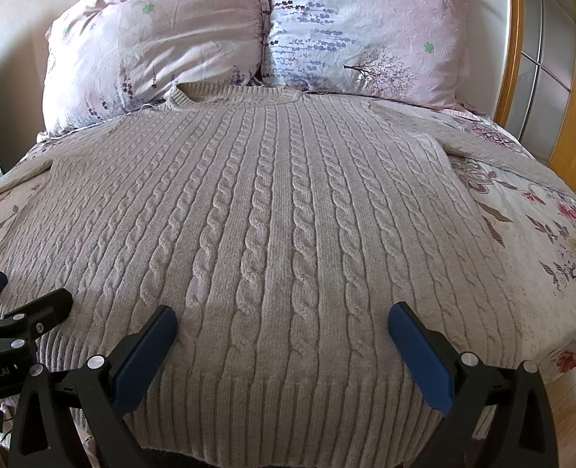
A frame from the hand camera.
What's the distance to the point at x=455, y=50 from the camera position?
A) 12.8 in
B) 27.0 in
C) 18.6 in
A)
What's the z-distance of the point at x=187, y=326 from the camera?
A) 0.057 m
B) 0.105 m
B)
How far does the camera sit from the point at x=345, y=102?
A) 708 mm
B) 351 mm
B)
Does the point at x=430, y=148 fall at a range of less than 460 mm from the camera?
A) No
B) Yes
B)
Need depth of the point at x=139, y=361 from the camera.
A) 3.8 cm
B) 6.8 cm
B)
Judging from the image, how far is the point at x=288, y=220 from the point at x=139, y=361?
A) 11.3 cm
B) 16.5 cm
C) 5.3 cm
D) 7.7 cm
A)
